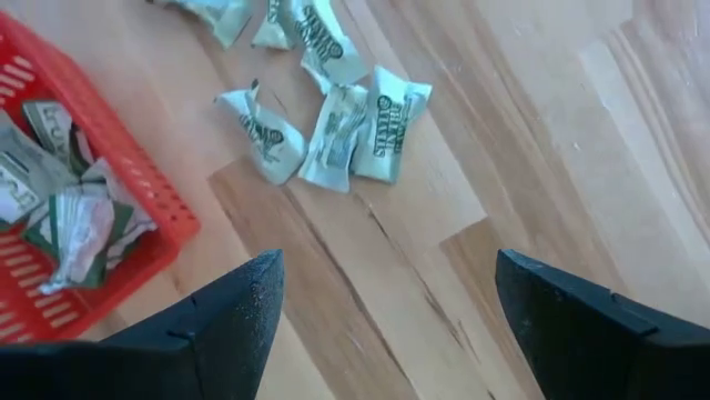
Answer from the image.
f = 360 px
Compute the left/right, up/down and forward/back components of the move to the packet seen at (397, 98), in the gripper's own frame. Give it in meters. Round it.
right by 0.01 meters; up by 0.04 meters; forward by 0.11 meters
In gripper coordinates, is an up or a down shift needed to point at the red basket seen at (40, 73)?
up
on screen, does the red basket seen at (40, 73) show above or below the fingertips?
above
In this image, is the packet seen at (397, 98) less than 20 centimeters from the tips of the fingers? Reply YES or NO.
YES
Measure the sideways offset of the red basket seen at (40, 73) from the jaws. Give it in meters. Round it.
left by 0.15 meters
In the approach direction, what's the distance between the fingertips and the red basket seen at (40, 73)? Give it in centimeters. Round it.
approx. 7 centimeters
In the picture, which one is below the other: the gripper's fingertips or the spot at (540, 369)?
the spot at (540, 369)
